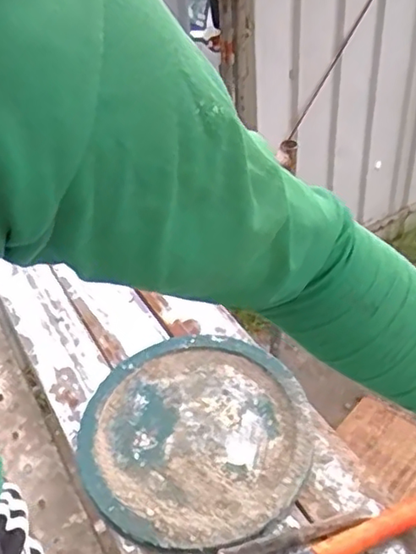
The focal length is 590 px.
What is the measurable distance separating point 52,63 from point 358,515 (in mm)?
655

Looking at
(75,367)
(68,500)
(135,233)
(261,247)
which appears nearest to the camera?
(135,233)

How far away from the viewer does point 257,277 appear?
331 mm

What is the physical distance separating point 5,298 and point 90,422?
0.309m

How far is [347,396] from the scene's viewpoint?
286.3 cm

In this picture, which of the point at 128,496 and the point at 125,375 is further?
the point at 125,375

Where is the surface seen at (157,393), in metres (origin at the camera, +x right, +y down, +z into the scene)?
(-0.070, 0.161, 0.822)

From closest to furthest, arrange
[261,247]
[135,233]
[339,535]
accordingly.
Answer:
[135,233] → [261,247] → [339,535]

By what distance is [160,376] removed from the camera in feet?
2.763

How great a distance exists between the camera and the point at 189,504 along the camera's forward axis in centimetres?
70.9

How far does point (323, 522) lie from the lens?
683 mm

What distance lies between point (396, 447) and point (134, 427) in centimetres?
226.9

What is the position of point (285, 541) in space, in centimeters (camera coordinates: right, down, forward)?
(8.5, 29.1, 66.2)

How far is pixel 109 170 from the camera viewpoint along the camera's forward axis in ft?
0.682

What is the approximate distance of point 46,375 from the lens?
872mm

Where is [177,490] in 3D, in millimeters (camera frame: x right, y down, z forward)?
(-36, 257, 724)

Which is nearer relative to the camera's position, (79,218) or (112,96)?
(112,96)

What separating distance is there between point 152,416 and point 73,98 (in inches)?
26.31

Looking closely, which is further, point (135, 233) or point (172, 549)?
point (172, 549)

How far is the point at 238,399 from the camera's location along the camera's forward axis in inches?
31.84

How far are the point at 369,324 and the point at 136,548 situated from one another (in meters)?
0.435

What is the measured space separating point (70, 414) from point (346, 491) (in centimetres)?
37.6

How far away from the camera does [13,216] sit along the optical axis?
0.189 meters
